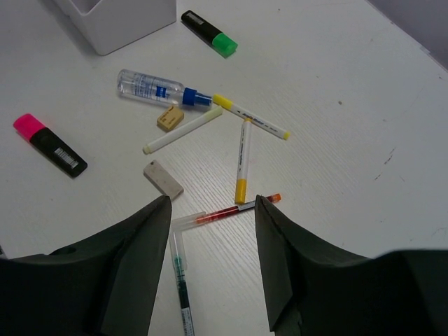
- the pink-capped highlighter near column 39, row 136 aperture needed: 3 centimeters
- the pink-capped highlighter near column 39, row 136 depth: 34 centimeters
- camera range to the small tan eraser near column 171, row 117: 37 centimeters
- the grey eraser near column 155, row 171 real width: 2 centimeters
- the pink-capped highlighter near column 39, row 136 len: 11 centimeters
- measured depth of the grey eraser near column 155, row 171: 34 centimeters
